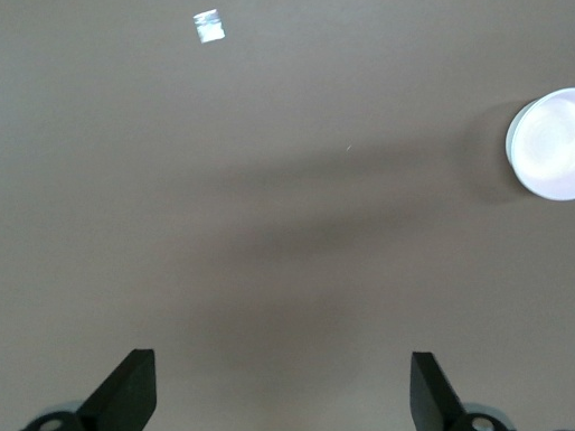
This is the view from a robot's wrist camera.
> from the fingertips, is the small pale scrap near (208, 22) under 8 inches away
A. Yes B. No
B. No
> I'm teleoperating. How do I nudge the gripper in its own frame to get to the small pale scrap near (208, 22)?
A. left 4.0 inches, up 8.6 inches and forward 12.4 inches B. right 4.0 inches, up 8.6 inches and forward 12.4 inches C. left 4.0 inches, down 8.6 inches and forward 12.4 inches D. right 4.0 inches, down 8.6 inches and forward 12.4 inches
A. left 4.0 inches, up 8.6 inches and forward 12.4 inches
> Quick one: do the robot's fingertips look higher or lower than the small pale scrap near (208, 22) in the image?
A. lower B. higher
A. lower
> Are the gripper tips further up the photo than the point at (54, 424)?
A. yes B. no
A. yes
